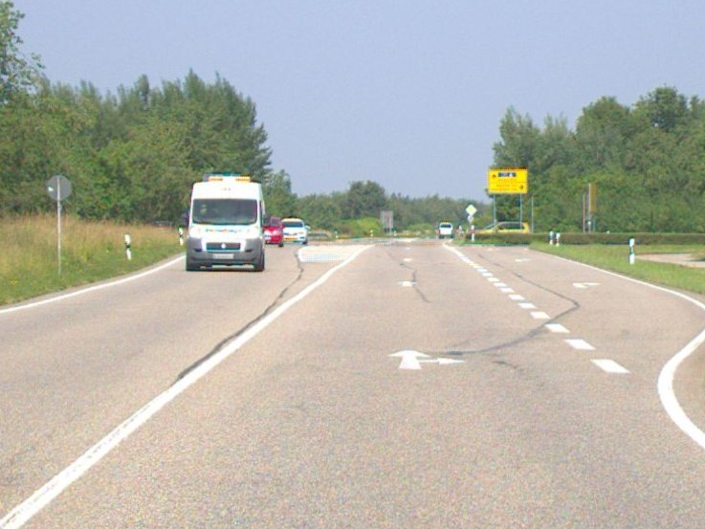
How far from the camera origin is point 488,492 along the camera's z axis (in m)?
18.3

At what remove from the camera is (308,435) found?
73.7 ft

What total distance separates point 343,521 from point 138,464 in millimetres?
3523

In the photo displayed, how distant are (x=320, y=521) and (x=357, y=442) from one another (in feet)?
18.3

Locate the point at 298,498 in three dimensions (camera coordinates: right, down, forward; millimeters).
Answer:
(-288, 1252, 17624)

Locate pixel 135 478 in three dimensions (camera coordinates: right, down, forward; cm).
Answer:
(-124, 121, 1872)

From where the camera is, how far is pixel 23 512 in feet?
54.1

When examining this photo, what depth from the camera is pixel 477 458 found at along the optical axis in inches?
814

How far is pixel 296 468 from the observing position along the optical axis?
1950cm

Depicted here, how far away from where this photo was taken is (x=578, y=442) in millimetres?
22290

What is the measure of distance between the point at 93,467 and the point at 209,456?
115 cm

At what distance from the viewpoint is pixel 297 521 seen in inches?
643

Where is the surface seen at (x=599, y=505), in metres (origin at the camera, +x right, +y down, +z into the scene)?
(1.31, 1.28, 17.41)

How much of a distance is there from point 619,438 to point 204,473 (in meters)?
4.70

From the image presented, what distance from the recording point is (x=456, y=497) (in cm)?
1769

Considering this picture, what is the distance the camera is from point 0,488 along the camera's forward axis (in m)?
17.9

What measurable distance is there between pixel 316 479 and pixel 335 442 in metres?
2.98
